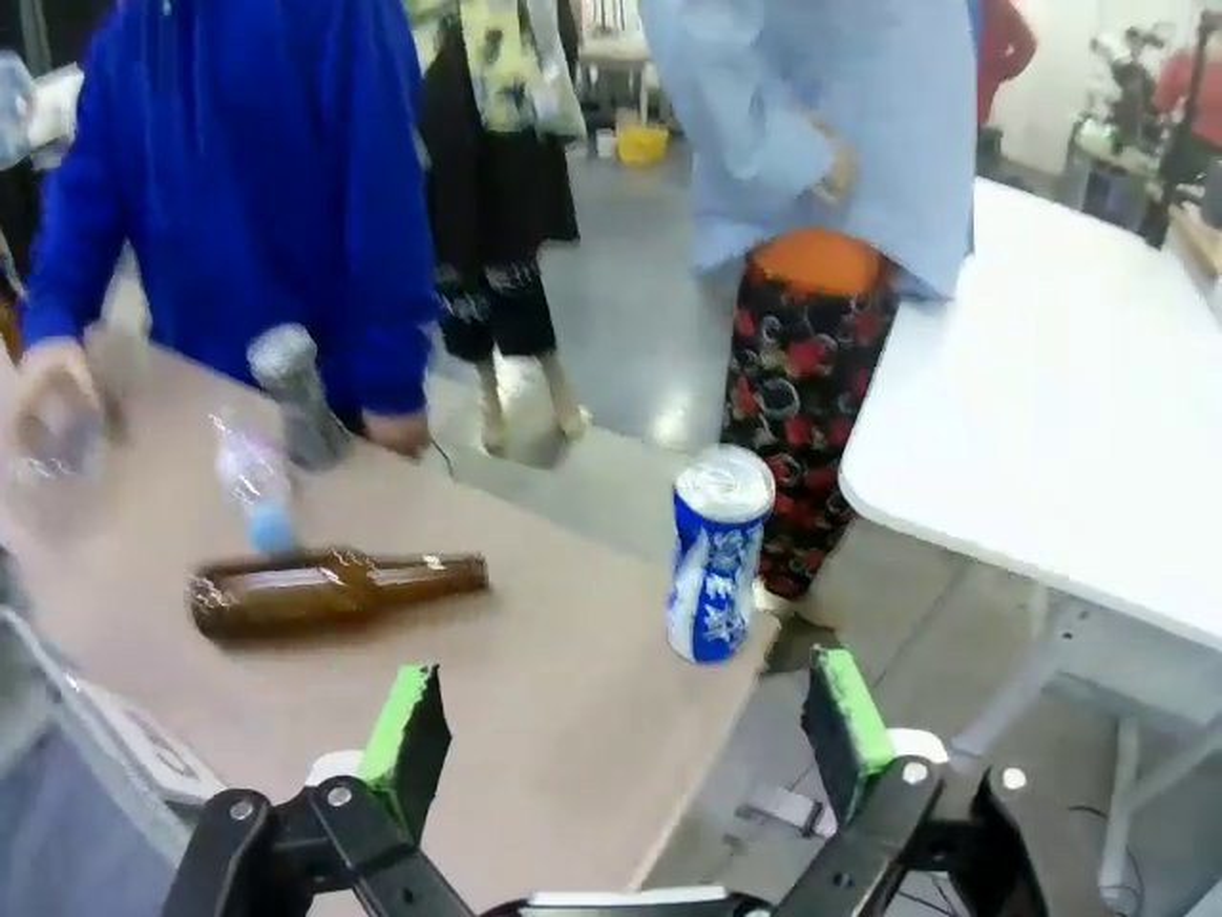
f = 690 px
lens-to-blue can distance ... 34.8 cm
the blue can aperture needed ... 4.6 cm
